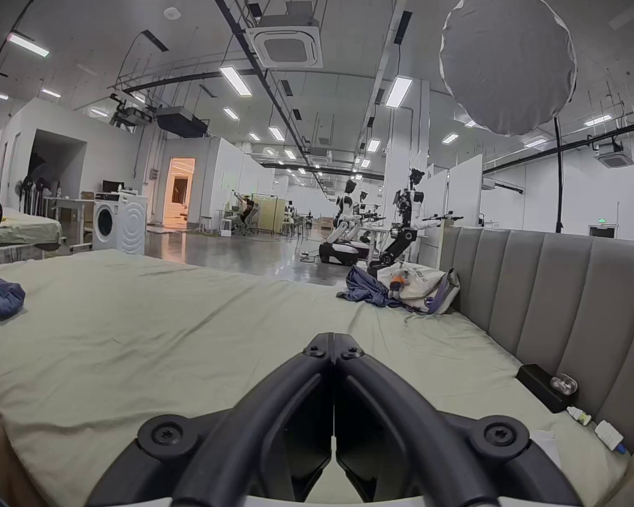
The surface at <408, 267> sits 103.8cm from the camera.
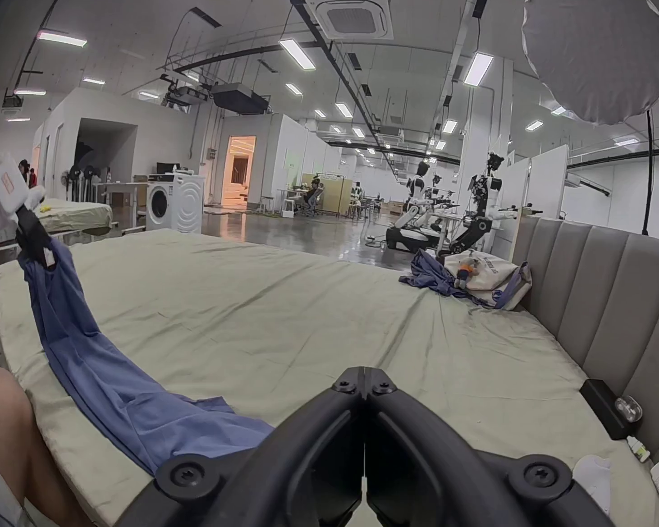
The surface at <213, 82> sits 616.9cm from the camera.
